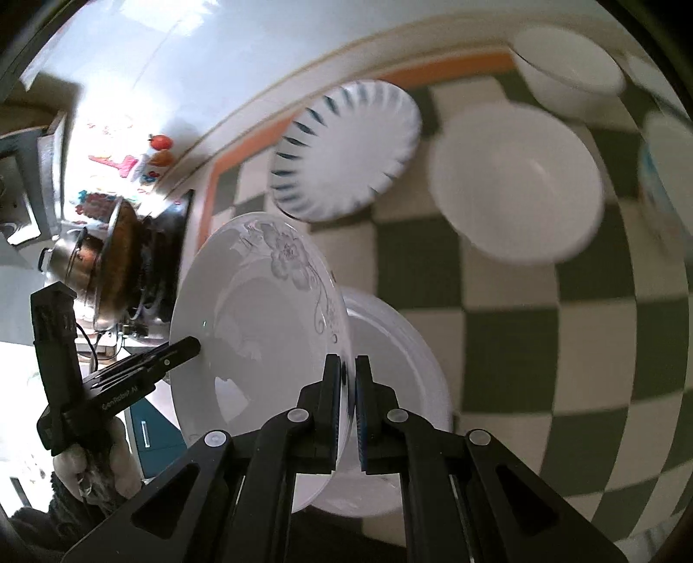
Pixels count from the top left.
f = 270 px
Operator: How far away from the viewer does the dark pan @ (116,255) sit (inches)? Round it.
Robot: 13 inches
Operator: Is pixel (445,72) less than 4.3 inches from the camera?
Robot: nope
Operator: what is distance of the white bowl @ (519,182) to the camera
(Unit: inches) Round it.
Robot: 6 inches
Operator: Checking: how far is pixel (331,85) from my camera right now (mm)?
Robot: 288 millimeters
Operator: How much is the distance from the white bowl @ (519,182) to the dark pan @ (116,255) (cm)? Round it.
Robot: 55 centimeters
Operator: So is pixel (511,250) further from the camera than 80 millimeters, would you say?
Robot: yep
